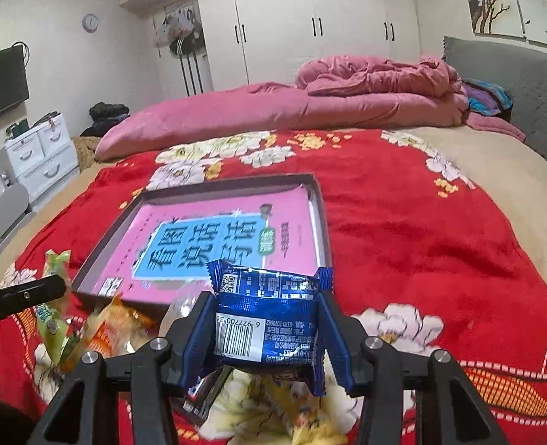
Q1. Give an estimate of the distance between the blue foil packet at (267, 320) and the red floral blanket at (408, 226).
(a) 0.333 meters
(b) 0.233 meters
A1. b

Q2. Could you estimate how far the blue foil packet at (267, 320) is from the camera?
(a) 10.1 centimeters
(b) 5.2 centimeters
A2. a

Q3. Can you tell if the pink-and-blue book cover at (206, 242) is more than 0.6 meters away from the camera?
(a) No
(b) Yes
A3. a

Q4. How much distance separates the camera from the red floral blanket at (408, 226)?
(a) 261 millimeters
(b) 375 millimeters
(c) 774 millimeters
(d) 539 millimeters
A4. a

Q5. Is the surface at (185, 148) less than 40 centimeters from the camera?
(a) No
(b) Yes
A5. a

